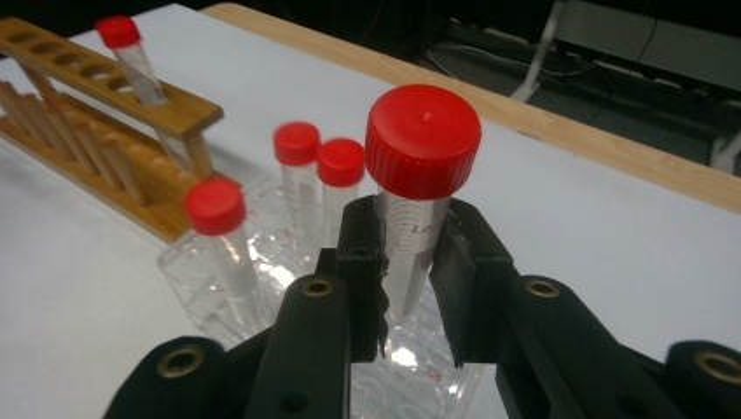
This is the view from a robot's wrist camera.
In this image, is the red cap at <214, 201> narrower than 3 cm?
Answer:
yep
